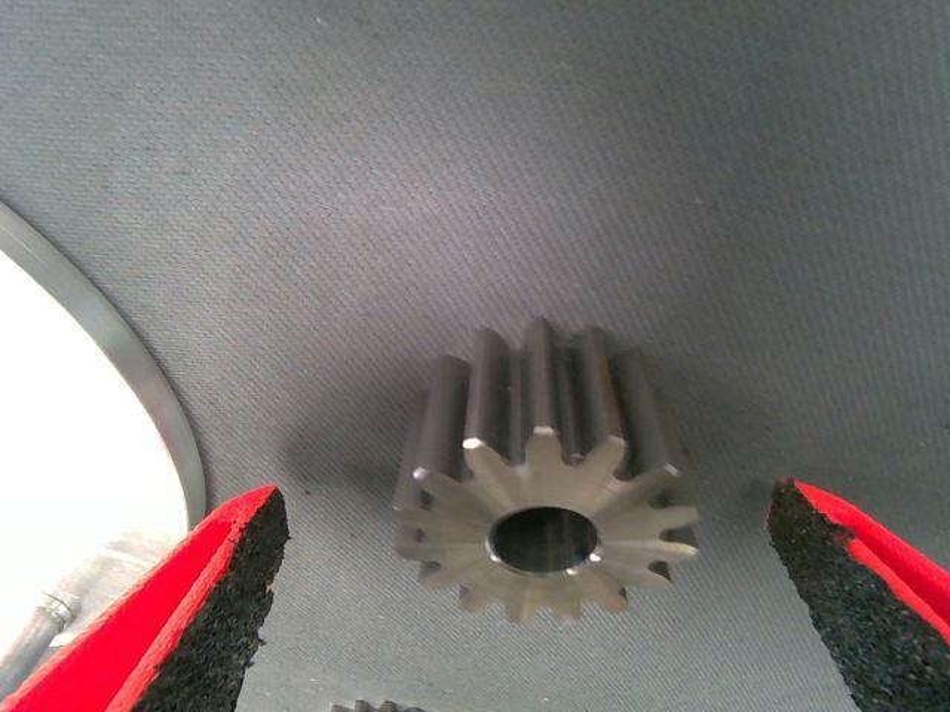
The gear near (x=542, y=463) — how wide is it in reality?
1.6 inches

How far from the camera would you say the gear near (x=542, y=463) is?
2.8 inches

